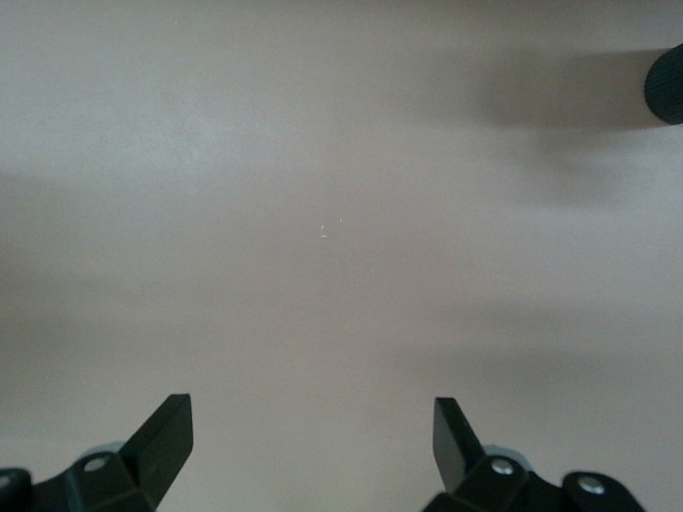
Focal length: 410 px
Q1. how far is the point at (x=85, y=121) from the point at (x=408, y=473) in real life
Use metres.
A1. 0.689 m

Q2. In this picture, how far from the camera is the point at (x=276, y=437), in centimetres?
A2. 62.2 cm

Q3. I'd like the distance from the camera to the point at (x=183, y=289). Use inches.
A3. 23.4 in

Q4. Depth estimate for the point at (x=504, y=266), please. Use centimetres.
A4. 57.2 cm

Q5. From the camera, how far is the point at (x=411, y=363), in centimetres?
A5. 59.7 cm

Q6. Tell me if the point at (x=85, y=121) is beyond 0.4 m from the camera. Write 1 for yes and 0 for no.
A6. 1

